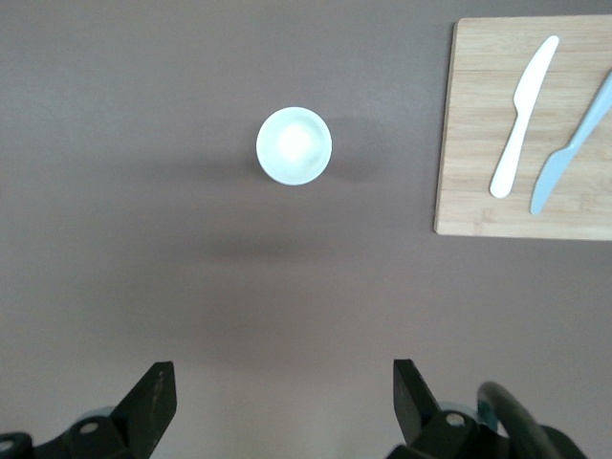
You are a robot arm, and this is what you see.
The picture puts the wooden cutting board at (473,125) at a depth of 41 centimetres.
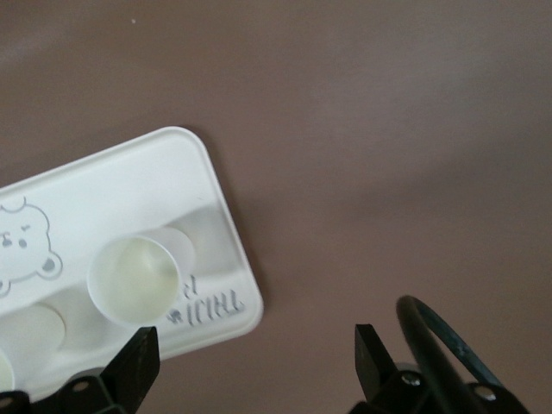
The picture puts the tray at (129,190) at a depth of 34 centimetres.
